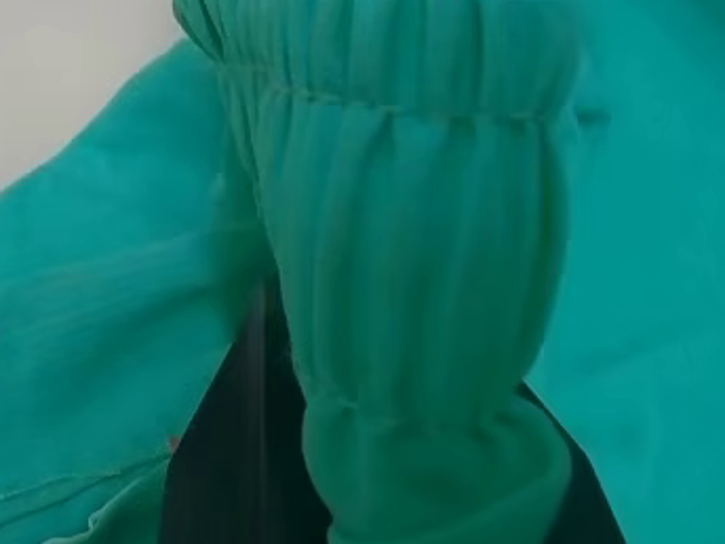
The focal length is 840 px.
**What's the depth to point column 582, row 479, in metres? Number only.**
0.064

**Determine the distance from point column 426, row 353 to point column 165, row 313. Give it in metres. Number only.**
0.048

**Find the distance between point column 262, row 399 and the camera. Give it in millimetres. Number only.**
64

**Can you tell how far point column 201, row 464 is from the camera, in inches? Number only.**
2.5

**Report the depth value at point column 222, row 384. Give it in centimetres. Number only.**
6.7

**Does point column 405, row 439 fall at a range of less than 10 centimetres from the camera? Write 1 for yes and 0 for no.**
1

